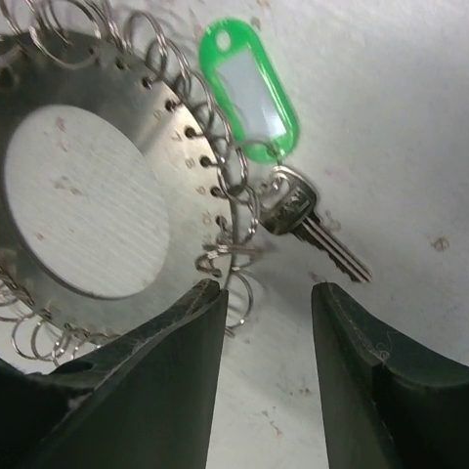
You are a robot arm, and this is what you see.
Measured along the approach axis, the fingertips are short of the green plastic tag @ (236, 67) by 5 cm.
I need to move sideways to line up with the silver key @ (291, 217), and the move is 1 cm to the right.
The left/right gap between the gripper fingers and the green plastic tag @ (236, 67) measures 1 cm to the left.
Along the tool axis, the silver key @ (291, 217) sits beyond the tool tip by 2 cm.
